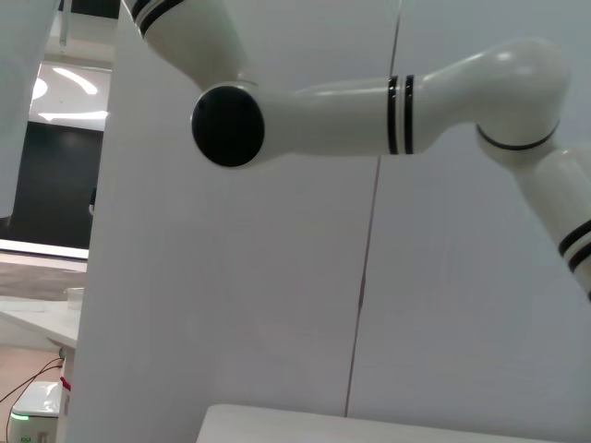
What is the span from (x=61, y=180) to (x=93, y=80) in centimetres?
61.8

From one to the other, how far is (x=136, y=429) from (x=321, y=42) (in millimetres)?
595

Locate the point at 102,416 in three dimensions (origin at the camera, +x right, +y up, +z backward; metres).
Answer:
(-0.273, -0.265, -0.773)

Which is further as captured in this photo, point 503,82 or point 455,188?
point 455,188

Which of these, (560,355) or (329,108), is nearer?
(329,108)

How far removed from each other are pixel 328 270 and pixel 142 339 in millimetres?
275

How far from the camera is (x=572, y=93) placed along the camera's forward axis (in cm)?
81.1

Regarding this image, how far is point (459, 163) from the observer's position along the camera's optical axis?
0.80m

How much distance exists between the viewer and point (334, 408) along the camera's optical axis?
2.613 feet

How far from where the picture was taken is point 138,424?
777mm

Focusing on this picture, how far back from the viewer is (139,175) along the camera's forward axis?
2.546 ft

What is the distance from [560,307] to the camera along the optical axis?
81.7cm

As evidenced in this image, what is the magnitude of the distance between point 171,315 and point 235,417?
0.542ft

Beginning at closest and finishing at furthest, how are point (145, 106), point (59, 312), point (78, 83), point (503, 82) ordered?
point (503, 82) → point (145, 106) → point (59, 312) → point (78, 83)

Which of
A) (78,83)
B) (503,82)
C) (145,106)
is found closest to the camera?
(503,82)

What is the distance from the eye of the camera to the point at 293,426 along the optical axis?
2.371ft

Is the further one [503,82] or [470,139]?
[470,139]

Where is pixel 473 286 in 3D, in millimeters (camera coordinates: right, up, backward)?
(247, -92, -810)

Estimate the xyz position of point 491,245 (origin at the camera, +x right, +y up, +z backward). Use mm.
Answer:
(274, -32, -810)

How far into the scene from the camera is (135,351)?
0.78 m

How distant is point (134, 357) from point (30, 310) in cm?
51.4

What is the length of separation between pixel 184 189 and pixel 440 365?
44.3cm

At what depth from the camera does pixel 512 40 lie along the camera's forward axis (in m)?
0.81
